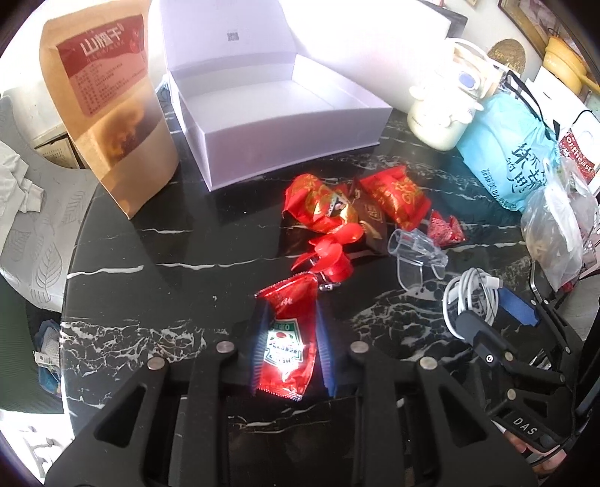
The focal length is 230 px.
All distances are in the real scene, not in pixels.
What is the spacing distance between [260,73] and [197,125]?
0.250m

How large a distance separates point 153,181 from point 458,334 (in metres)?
0.276

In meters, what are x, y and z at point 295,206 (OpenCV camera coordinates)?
(0.002, -0.023, 0.151)

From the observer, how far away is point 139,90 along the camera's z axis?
0.394 feet

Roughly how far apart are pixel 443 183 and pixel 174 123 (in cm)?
36.8

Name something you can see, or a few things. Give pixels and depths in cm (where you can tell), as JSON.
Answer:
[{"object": "clear clip", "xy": [416, 251]}, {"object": "kraft pouch", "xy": [109, 112]}, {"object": "ketchup packet", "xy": [287, 337], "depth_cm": 11.3}, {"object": "white open box", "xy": [285, 123], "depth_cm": 17.5}, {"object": "black marble table", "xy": [169, 269], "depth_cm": 15.0}]

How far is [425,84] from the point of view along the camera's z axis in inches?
9.43

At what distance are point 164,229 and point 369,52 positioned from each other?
1.367 feet

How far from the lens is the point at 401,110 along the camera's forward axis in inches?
13.99

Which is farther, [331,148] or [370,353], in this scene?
[331,148]

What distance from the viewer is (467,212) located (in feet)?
0.778

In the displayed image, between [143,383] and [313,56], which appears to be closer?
[143,383]

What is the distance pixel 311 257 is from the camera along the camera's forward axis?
0.521 ft

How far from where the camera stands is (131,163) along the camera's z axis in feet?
0.460

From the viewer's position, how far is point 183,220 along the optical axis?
0.568ft

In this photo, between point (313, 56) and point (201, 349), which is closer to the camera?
point (201, 349)

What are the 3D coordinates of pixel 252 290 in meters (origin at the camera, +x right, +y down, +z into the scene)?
(-0.027, 0.034, 0.152)

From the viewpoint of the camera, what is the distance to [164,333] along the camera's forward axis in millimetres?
127
